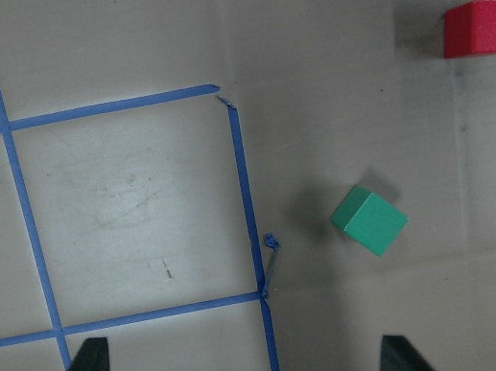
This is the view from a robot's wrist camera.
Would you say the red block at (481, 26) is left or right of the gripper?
right
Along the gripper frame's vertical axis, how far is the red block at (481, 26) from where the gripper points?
up by 17.7 centimeters
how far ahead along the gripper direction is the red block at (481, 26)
28.0 centimeters
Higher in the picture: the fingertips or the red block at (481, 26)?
the red block at (481, 26)
